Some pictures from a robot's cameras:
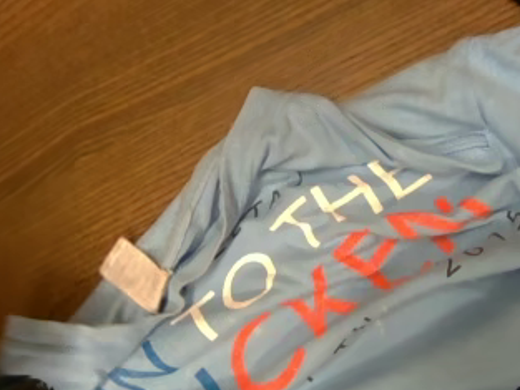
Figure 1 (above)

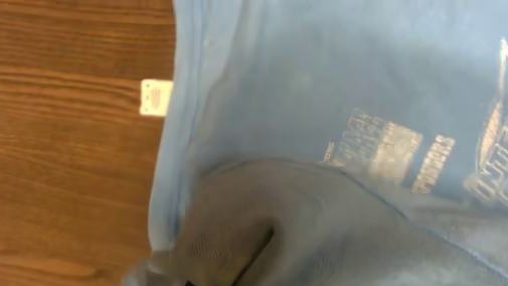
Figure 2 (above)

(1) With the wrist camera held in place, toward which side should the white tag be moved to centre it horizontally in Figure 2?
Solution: right
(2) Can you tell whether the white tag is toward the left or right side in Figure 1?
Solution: left
